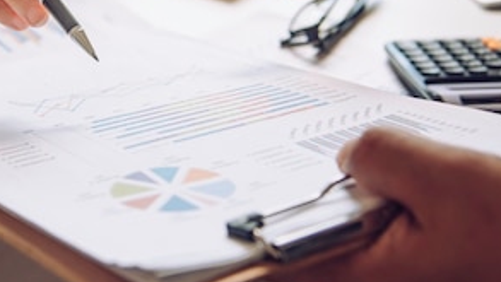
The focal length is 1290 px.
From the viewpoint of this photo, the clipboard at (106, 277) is 0.526 m away.
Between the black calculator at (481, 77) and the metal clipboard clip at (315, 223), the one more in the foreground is the metal clipboard clip.
